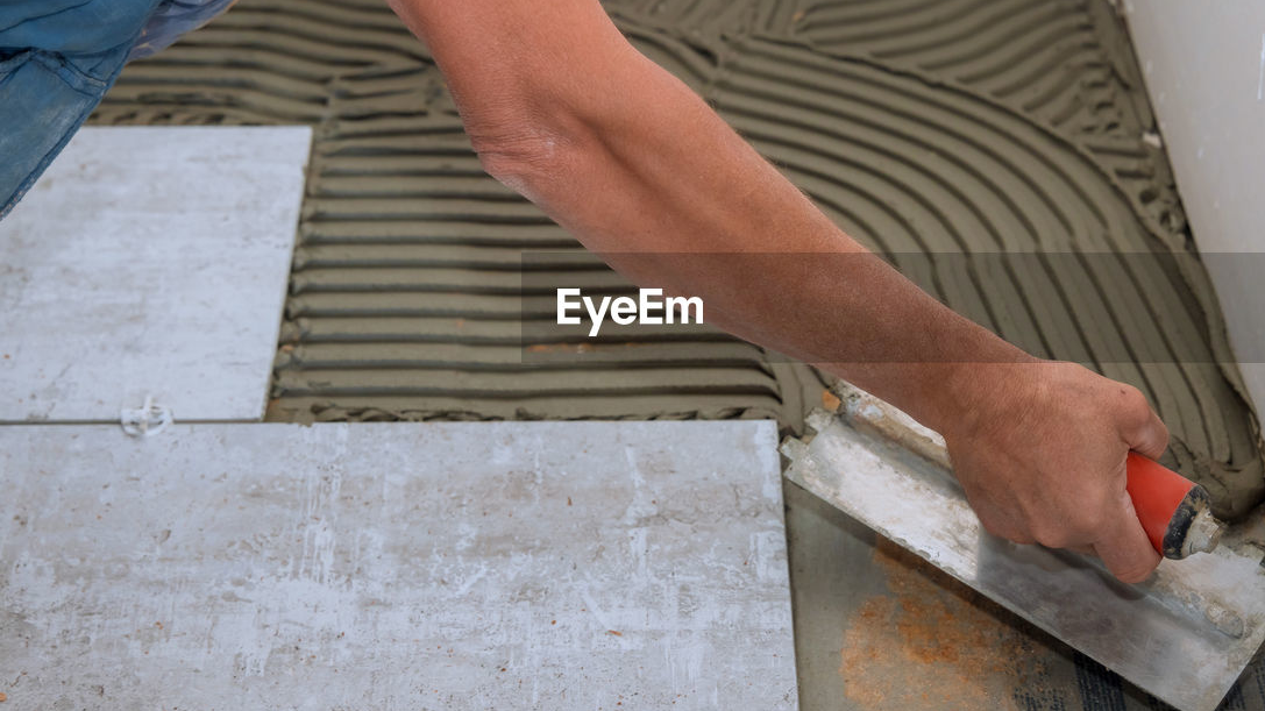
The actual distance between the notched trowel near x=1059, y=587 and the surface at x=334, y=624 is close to 37 centimetres.
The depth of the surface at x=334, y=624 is 102 centimetres.
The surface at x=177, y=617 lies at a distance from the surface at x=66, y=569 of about 7 centimetres.
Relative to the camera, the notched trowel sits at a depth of 100 centimetres.
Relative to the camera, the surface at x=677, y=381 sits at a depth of 115 centimetres.
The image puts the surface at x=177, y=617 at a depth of 102 centimetres.
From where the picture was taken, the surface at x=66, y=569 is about 103 centimetres away.
